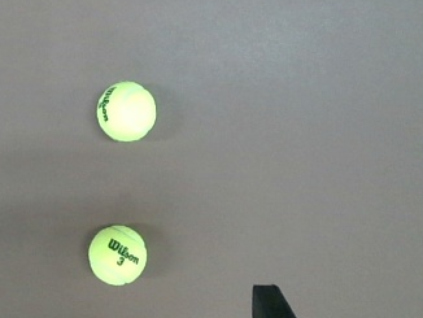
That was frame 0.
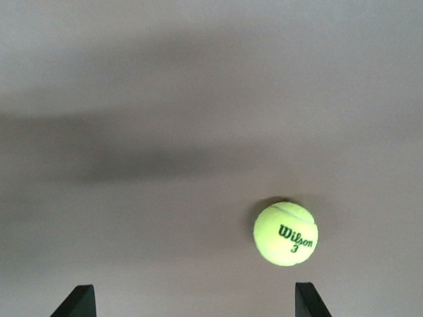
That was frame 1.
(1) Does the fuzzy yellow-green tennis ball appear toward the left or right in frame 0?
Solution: left
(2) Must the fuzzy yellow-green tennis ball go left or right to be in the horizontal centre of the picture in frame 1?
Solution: left
